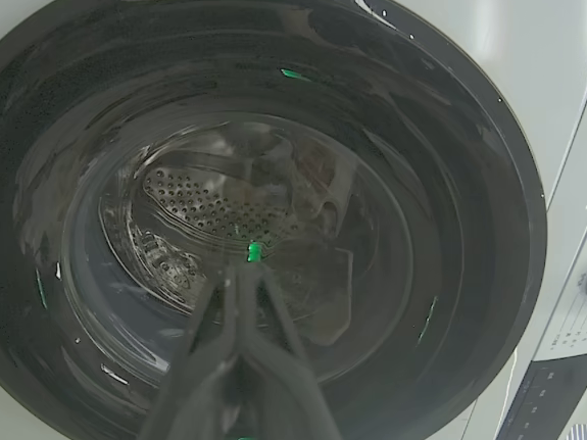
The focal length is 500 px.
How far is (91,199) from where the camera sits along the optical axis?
424mm

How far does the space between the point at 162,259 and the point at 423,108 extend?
0.287 metres

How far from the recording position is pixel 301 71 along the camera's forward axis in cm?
34.1

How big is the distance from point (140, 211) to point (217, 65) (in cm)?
18.7

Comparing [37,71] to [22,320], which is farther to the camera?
[22,320]

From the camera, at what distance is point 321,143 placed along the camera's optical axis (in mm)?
403

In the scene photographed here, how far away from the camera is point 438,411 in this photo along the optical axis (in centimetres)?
47.9

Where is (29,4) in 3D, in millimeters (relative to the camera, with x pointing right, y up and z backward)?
(-182, 150, -337)

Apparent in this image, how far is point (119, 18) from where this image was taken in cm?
31.4

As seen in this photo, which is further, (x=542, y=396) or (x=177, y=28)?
(x=542, y=396)

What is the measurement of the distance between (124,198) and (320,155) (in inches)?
7.27

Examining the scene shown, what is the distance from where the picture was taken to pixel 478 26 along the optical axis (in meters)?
0.350

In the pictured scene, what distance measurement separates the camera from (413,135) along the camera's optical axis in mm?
363

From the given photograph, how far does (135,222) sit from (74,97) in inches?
6.12

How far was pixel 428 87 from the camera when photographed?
1.120ft

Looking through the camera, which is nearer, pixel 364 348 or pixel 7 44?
pixel 7 44

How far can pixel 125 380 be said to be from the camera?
49.2cm

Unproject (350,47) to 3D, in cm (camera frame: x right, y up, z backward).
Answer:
(3.6, 11.1, -33.0)

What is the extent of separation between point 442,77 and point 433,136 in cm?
4.1

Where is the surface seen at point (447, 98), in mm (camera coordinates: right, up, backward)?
(102, 81, -346)

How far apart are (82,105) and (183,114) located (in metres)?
0.072
